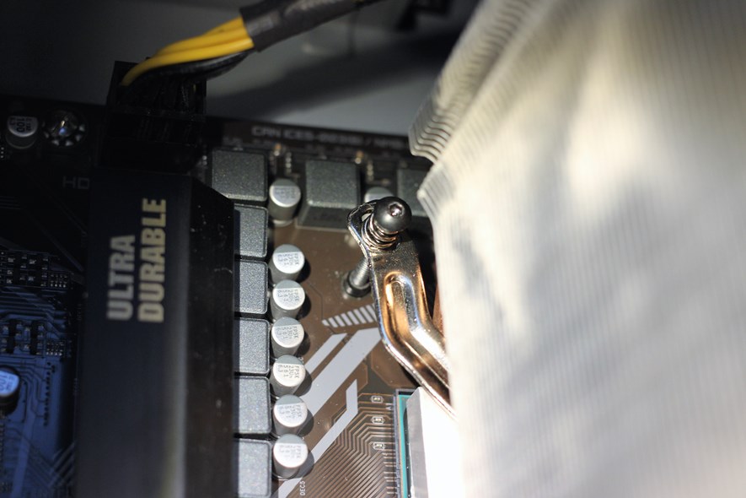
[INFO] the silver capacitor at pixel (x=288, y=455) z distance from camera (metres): 0.233
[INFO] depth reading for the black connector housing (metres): 0.232
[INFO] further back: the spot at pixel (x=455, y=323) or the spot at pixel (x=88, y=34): spot at pixel (x=88, y=34)
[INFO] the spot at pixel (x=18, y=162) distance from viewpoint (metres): 0.251
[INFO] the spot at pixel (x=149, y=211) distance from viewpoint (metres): 0.226
